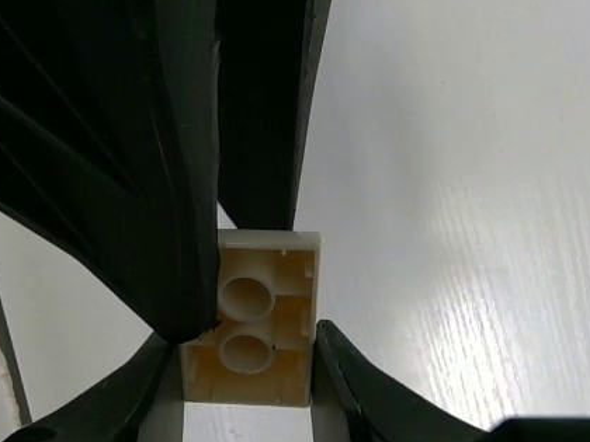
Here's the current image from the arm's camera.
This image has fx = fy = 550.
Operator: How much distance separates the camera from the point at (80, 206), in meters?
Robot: approx. 0.098 m
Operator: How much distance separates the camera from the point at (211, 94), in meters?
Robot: approx. 0.084 m
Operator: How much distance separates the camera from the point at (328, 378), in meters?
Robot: approx. 0.106 m
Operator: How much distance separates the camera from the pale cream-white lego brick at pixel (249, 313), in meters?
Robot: approx. 0.121 m
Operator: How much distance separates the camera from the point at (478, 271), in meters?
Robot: approx. 0.269 m
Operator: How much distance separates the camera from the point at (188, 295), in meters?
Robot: approx. 0.102 m
